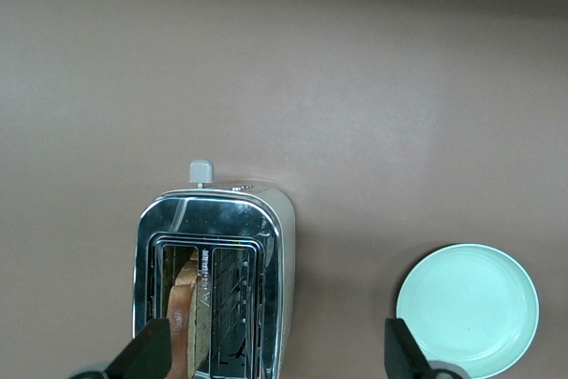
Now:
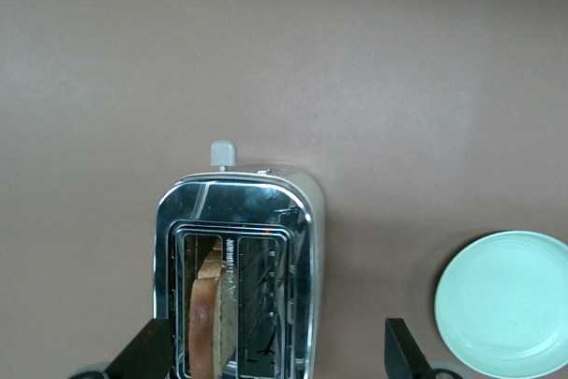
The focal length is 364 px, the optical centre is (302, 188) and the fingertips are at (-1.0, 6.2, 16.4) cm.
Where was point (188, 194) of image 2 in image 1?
[168, 209]
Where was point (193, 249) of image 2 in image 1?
[171, 258]
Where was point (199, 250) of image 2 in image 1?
[176, 260]
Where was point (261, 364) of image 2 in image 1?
[232, 366]
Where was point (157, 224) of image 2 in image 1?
[139, 236]
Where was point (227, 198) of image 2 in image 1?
[203, 212]
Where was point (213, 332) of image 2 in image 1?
[187, 334]
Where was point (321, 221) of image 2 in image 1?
[291, 234]
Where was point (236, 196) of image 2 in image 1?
[212, 211]
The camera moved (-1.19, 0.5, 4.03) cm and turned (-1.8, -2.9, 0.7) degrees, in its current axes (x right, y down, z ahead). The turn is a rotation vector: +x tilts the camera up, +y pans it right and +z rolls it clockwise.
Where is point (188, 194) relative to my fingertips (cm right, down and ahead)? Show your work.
Same point in image 1: (168, 209)
Lens distortion: small
Corrected for the turn = (168, 209) rotated by (1.8, 2.9, -0.7) degrees = (189, 199)
Shift in y = 199 - 194 = 5 px, too small to triangulate
Depth by eye ≈ 32.8 cm
Right of the camera = (x - centre x) * depth / focal length = (188 - 302) * 32.8 / 364 = -10.3 cm
Down from the camera = (y - centre y) * depth / focal length = (194 - 188) * 32.8 / 364 = 0.5 cm
From the fingertips = (right, down, depth) - fingertips = (-10.3, 0.5, 32.8) - (-1.0, 6.2, 16.4) = (-9.3, -5.7, 16.4) cm
Between the fingers? no
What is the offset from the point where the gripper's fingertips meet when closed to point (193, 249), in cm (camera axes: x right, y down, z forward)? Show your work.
Same point in image 1: (171, 258)
Lens distortion: small
Corrected for the turn = (171, 258) rotated by (1.8, 2.9, -0.7) degrees = (193, 247)
Shift in y = 247 - 249 = -2 px, too small to triangulate
Depth by eye ≈ 34.7 cm
Right of the camera = (x - centre x) * depth / focal length = (193 - 302) * 34.7 / 364 = -10.4 cm
Down from the camera = (y - centre y) * depth / focal length = (249 - 188) * 34.7 / 364 = 5.8 cm
From the fingertips = (right, down, depth) - fingertips = (-10.4, 5.8, 34.7) - (-1.0, 6.2, 16.4) = (-9.4, -0.4, 18.3) cm
Between the fingers? no
